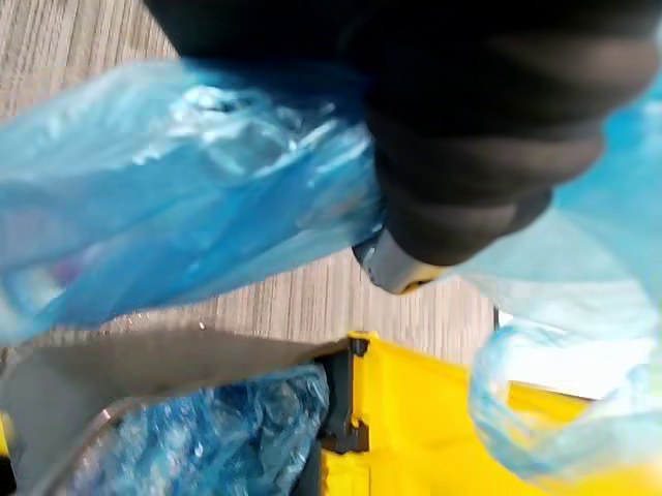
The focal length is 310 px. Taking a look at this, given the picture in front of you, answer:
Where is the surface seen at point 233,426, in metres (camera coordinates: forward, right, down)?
(0.317, -0.108, 0.172)

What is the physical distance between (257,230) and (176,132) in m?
0.030

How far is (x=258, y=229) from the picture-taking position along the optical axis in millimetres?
86

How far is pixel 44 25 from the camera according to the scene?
1.485 ft

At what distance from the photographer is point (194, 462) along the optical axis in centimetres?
29.9

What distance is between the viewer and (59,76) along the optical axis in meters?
0.469

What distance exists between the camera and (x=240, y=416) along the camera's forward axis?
32.2cm

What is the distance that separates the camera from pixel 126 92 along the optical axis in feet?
0.252

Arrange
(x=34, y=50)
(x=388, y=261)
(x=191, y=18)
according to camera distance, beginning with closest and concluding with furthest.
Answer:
(x=191, y=18), (x=388, y=261), (x=34, y=50)

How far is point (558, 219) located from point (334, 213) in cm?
7.0

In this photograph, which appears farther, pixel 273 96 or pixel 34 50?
pixel 34 50

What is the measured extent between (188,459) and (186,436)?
0.81 inches

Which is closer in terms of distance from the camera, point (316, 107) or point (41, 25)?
point (316, 107)

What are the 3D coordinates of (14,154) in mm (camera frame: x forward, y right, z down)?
(77, -82, -26)

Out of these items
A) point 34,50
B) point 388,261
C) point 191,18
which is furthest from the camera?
point 34,50

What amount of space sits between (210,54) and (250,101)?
0.014m

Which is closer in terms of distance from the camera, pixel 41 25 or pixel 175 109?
pixel 175 109

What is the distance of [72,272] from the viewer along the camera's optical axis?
87mm

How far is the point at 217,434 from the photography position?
311 mm

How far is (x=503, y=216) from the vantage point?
2.44 inches

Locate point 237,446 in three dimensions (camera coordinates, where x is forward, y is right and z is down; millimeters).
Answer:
(317, -104, 193)

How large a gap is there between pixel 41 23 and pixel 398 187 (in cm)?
68.4

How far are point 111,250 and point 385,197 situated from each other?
0.250ft
